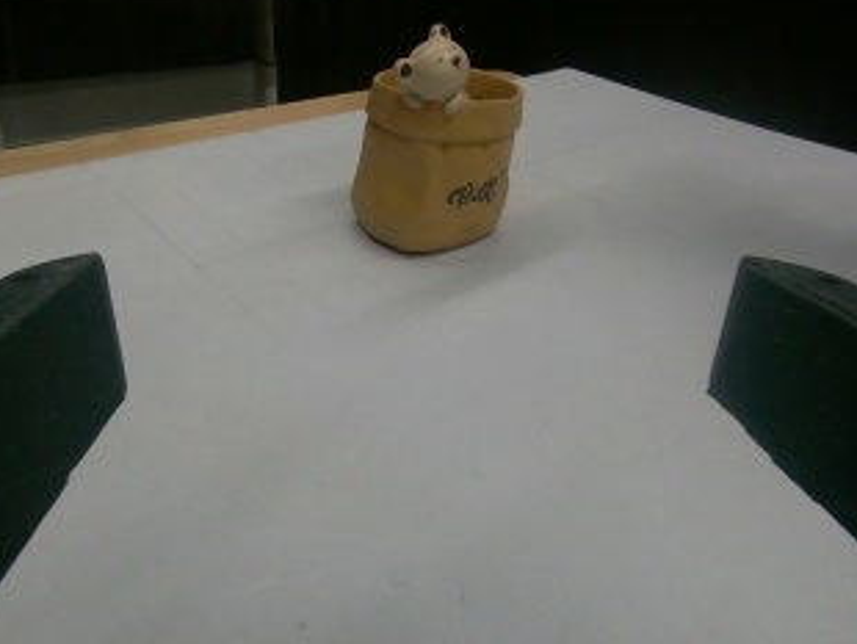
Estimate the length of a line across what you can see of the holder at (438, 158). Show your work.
True size ≈ 7.3 cm
Opposite edges: (364, 147), (506, 171)
Size in pixels = √((506 - 364)² + (171 - 147)²) = 144 px
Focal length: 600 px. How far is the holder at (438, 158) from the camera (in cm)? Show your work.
Distance from the camera = focal length · true size / size in pixels = 600 · 7.3 / 144 = 30.4 cm
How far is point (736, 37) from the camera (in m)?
1.13
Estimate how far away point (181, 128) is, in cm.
48.4
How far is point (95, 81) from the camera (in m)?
1.54
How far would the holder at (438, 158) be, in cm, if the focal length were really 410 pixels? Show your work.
Distance from the camera = focal length · true size / size in pixels = 410 · 7.3 / 144 = 20.8 cm
